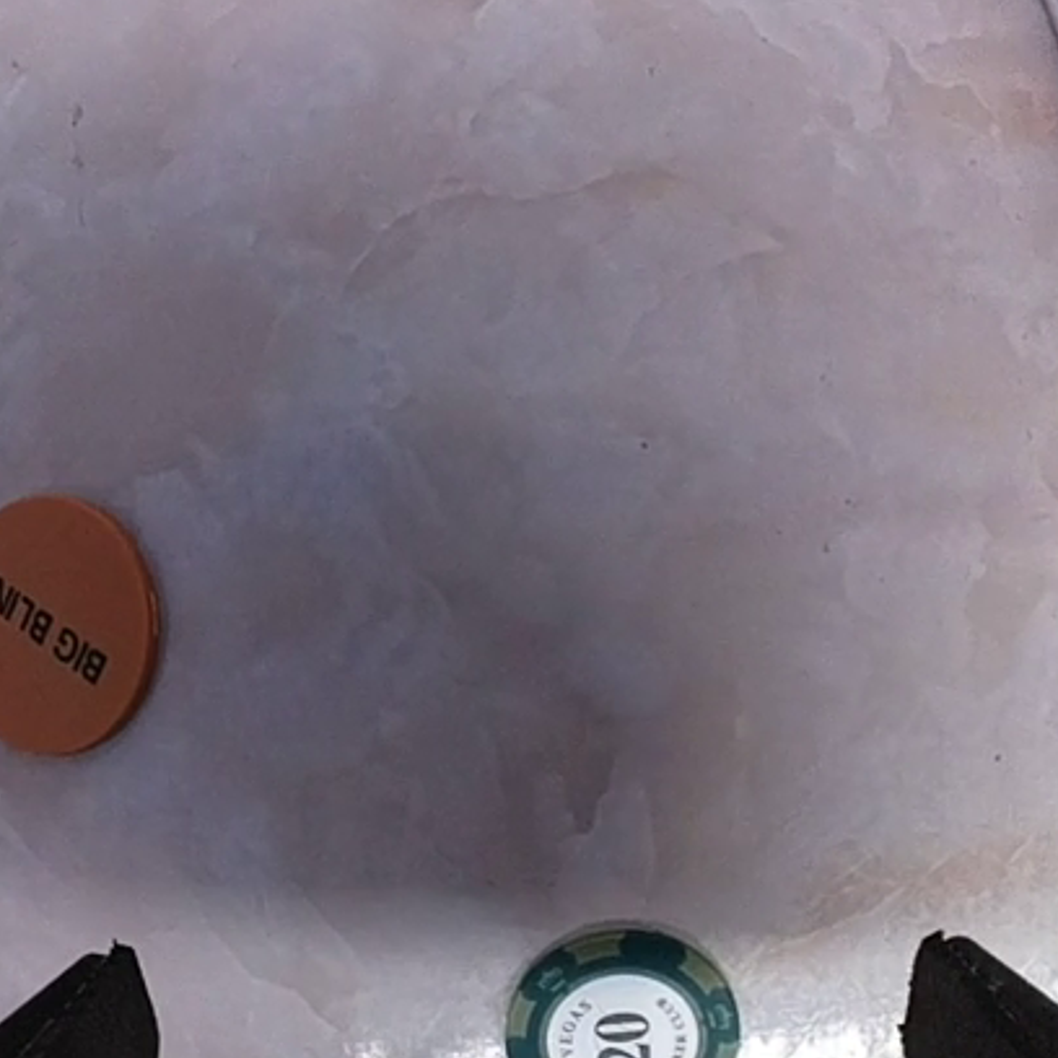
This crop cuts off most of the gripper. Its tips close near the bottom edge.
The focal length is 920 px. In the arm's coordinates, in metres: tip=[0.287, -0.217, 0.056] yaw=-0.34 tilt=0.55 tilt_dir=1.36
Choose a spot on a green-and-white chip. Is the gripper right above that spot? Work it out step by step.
Green-and-white chip: at (623, 1028)
Spot straight below the gripper: (548, 890)
Error right in the image: about 0.012 m
Error up in the image: about -0.025 m
Image right, in the arm's axes = (cos(yaw), sin(yaw)) = (cos(-0.34), sin(-0.34)) = (0.943, -0.333)
Image up, in the arm's axes = (-sin(yaw), cos(yaw)) = (0.333, 0.943)
Move = error right * image right + error up * image up = 0.012 * (0.943, -0.333) + (-0.025) * (0.333, 0.943) = (0.003, -0.028) m
New position = tip + move = (0.287, -0.217) + (0.003, -0.028) = (0.290, -0.245) m
Length of the move = sqrt(0.003^2 + (-0.028)^2) = 0.028 m
Lined up (within 0.02 m)? 0.028 >= 0.02, so no
